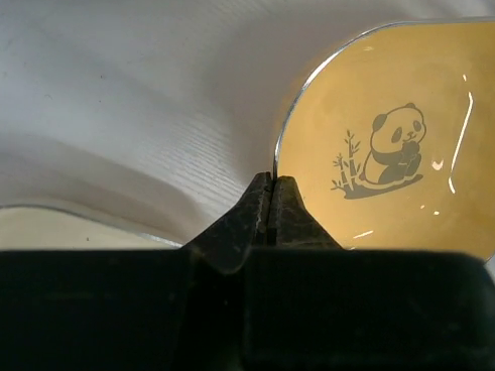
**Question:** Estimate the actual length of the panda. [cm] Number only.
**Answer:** 4.4

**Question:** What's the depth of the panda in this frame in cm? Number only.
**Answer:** 20.4

